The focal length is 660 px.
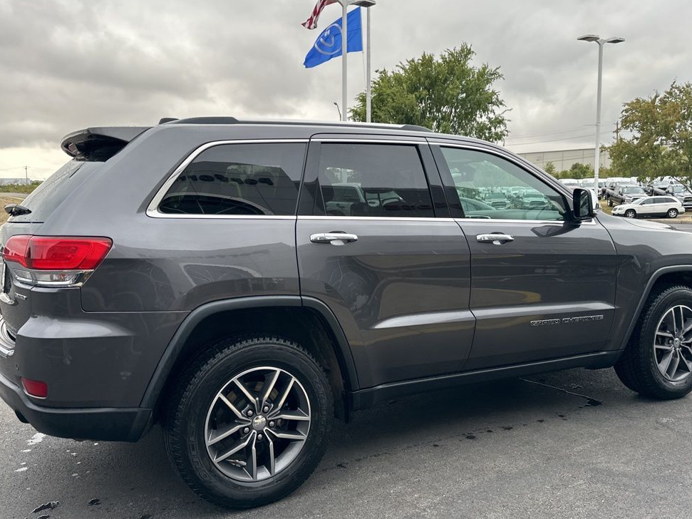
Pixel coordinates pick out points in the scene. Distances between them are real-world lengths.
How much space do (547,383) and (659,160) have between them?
3504 centimetres

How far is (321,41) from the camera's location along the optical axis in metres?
21.8

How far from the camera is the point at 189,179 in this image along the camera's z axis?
3106 millimetres

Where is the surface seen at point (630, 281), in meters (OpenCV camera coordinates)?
(1.86, 0.14, 4.35)

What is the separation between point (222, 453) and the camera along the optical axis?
310 centimetres

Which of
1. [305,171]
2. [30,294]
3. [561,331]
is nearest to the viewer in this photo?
[30,294]

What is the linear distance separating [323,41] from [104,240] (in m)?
20.3

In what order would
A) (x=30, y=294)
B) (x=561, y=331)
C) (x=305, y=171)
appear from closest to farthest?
(x=30, y=294), (x=305, y=171), (x=561, y=331)

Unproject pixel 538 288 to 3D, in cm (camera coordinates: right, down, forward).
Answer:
(115, 17, 397)

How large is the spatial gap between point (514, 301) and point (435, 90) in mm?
34936

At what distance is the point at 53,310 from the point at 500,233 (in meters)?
2.42

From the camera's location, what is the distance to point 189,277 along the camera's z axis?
116 inches

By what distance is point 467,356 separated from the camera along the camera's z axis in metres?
3.77

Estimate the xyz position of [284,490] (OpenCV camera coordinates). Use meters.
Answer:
(-0.30, 1.13, 3.23)

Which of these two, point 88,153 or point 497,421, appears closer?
point 88,153

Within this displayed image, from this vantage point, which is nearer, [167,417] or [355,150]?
[167,417]

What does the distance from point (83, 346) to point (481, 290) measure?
2.13 meters

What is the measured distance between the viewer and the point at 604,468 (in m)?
3.57

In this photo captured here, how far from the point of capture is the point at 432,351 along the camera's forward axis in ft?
11.9

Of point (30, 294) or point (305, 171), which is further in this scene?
point (305, 171)

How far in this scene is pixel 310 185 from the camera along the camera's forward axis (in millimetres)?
3377

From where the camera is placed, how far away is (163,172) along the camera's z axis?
3052 mm

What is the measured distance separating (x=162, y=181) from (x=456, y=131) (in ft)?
115
